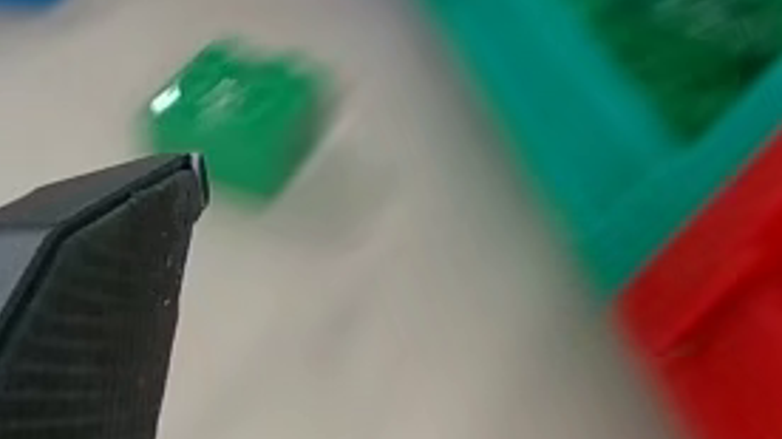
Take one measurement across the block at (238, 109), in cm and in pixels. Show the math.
Real size ≈ 3.5 cm
Edges: (176, 74), (309, 149)
Apparent size = √((309 − 176)² + (149 − 74)²) = 153 px
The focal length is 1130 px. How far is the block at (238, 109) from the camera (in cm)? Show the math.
Depth = focal length × real size ÷ apparent size = 1130 × 3.5 ÷ 153 = 25.8 cm
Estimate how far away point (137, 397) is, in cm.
8.3
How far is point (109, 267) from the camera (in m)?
0.079
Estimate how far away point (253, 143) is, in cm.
24.8
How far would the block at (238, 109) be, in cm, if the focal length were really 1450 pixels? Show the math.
Depth = focal length × real size ÷ apparent size = 1450 × 3.5 ÷ 153 = 33.2 cm
